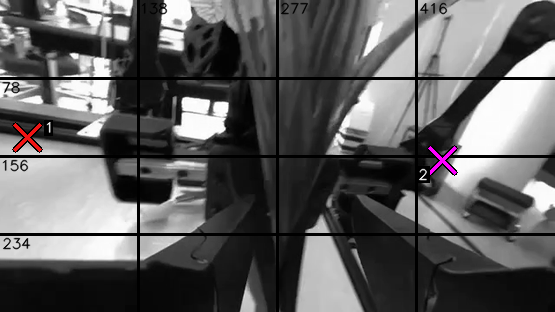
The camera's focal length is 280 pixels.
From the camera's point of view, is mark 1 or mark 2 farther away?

Mark 2.

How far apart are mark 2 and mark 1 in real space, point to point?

Approximately 3377 mm.

